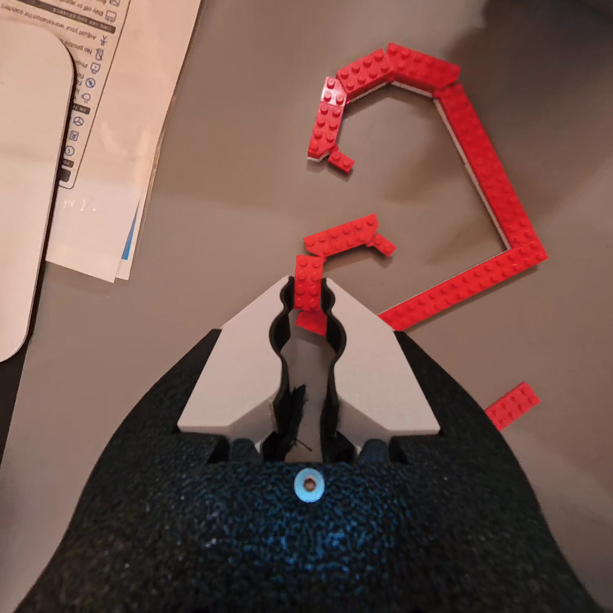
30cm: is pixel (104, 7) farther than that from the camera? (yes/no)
no
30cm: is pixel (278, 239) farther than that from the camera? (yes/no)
no
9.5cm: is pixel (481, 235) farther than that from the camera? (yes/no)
yes
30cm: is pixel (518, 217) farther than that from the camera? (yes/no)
no
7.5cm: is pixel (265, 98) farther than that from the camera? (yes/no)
yes
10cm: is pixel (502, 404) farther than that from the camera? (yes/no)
yes
